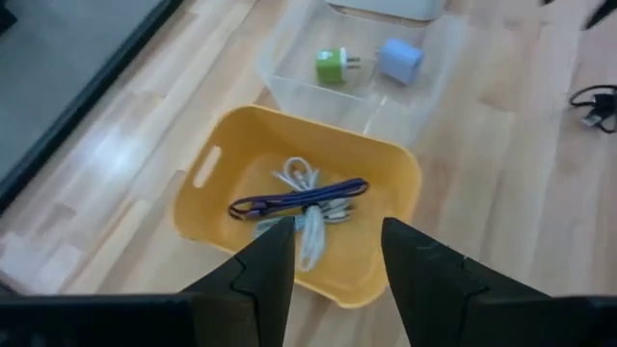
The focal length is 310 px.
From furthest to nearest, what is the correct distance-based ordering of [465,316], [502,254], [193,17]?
1. [193,17]
2. [502,254]
3. [465,316]

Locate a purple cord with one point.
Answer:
(300,200)

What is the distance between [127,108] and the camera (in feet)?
1.435

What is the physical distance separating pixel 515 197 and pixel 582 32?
0.268 metres

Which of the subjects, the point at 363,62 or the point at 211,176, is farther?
the point at 363,62

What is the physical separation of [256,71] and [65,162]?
0.930 feet

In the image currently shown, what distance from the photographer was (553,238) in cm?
31.3

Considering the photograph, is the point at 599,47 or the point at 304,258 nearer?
the point at 304,258

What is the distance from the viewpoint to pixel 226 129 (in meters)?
0.327

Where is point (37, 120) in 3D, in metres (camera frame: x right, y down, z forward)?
(-0.399, -0.081, 0.449)

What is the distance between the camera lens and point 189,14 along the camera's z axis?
50.1 centimetres

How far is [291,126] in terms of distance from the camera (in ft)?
1.068

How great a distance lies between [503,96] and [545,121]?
0.054 metres

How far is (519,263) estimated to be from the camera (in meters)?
0.307

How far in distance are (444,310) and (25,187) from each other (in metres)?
0.524

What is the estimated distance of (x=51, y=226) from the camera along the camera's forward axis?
375 mm

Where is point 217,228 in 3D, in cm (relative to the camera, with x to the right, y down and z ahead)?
(-10.5, 5.9, 34.9)

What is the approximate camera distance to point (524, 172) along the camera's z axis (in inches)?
13.49
